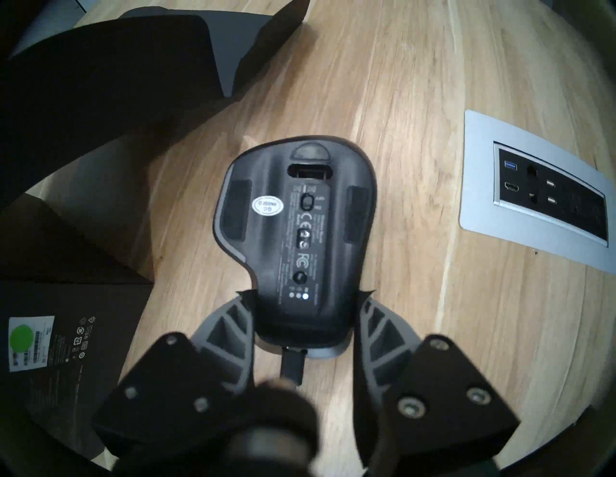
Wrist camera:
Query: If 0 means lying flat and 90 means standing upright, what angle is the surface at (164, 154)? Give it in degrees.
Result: 0
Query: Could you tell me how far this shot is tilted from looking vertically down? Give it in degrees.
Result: 10
